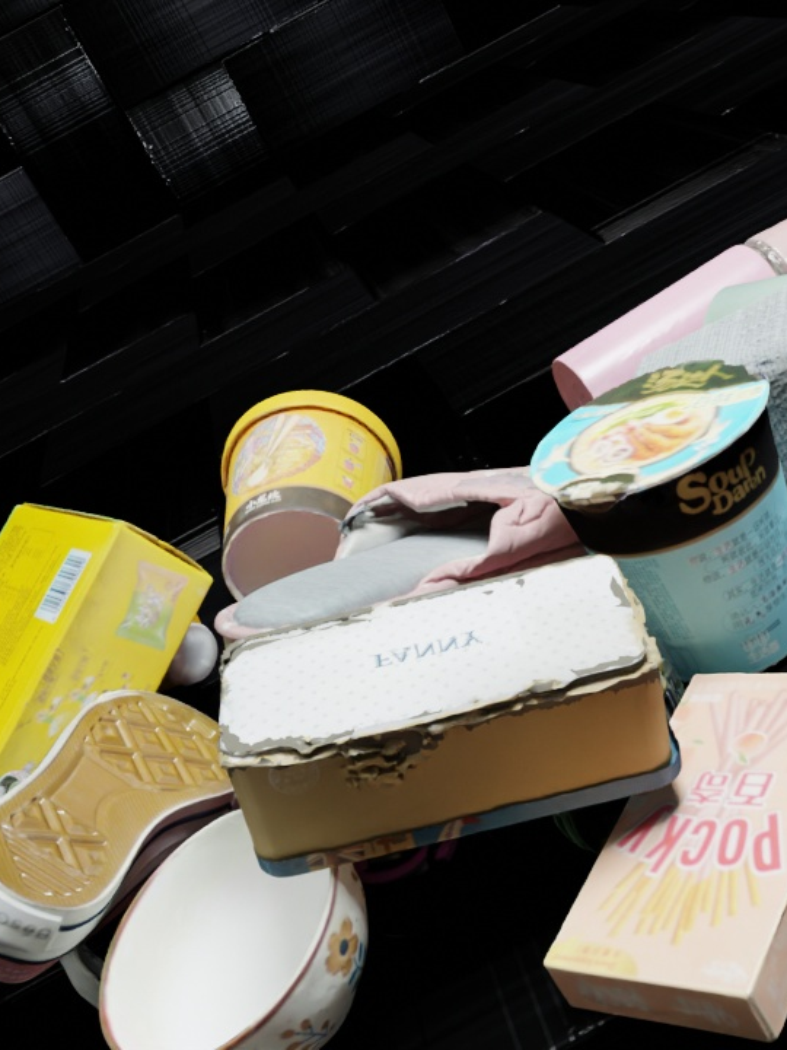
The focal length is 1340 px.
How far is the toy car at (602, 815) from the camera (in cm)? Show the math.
Endpoints: (684, 683), (568, 841)
Real size: about 8.3 cm
Size in pixels = sqrt((684 - 568)^2 + (841 - 683)^2) = 196 px
Distance from the camera = focal length * real size / size in pixels = 1340 * 8.3 / 196 = 56.7 cm
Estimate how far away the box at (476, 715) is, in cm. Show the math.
Endpoints: (222, 764), (661, 656)
Real size: about 17.6 cm
Size in pixels = sqrt((661 - 222)^2 + (764 - 656)^2) = 452 px
Distance from the camera = focal length * real size / size in pixels = 1340 * 17.6 / 452 = 52.2 cm
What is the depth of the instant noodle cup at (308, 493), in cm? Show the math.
Endpoints: (287, 391), (287, 576)
Real size: about 11.7 cm
Size in pixels = 576 - 391 = 185 px
Distance from the camera = focal length * real size / size in pixels = 1340 * 11.7 / 185 = 84.7 cm
